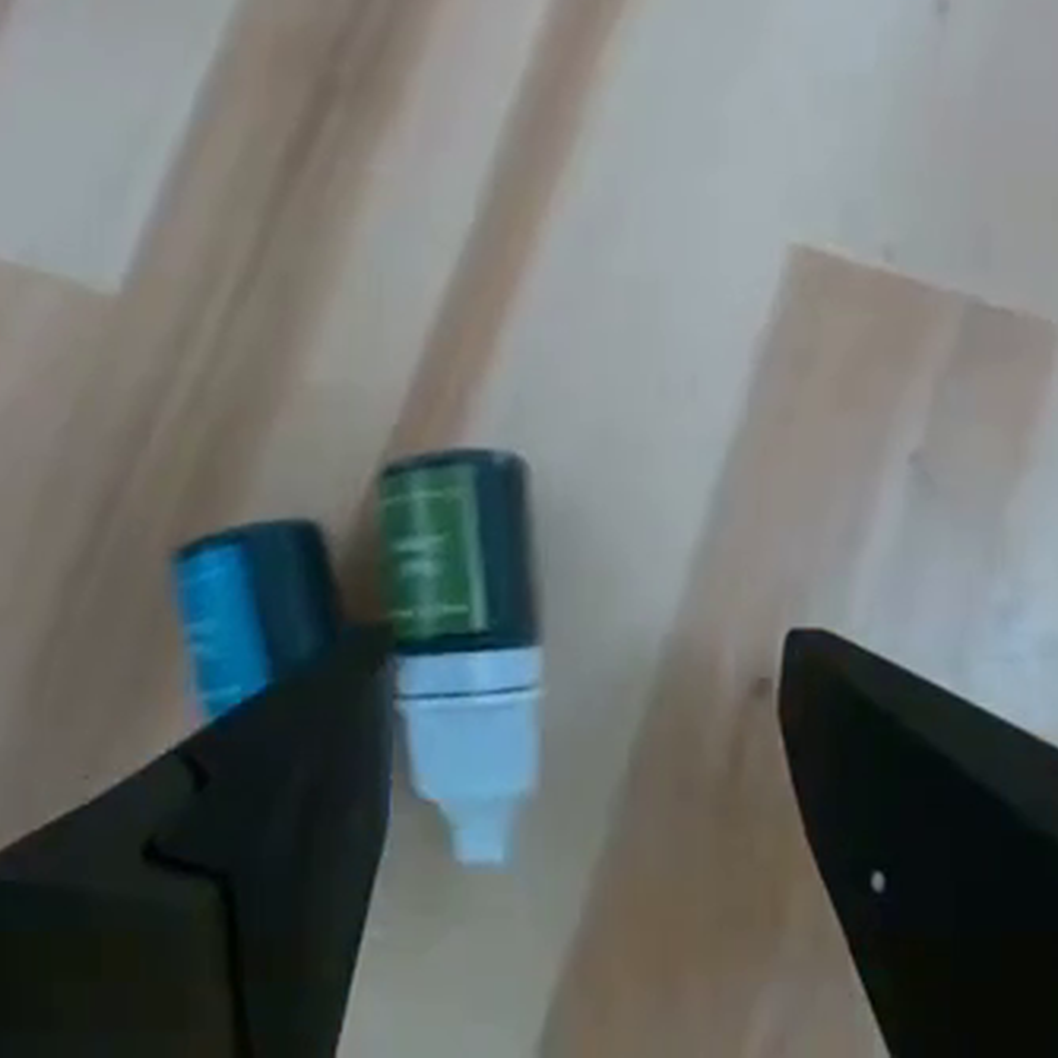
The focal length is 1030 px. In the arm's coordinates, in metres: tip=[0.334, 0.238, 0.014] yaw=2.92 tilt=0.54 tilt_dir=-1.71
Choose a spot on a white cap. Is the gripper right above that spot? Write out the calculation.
White cap: pixel (473, 739)
Going straight down, the gripper lands at: (585, 672)
Offset right in the picture ≈ -0.014 m
Offset up in the picture ≈ -0.008 m
Picture right, in the arm's axes = (cos(yaw), sin(yaw)) = (cos(2.92), sin(2.92)) = (-0.976, 0.220)
Picture up, in the arm's axes = (-sin(yaw), cos(yaw)) = (-0.220, -0.976)
Move = offset right × picture right + offset up × picture up = -0.014 × (-0.976, 0.220) + (-0.008) × (-0.220, -0.976) = (0.015, 0.005) m
Goal = tip + move = (0.334, 0.238) + (0.015, 0.005) = (0.349, 0.243) m
Distance to move = √(0.015² + 0.005²) = 0.016 m
Lined up (within 0.02 m)? 0.016 < 0.02, so yes
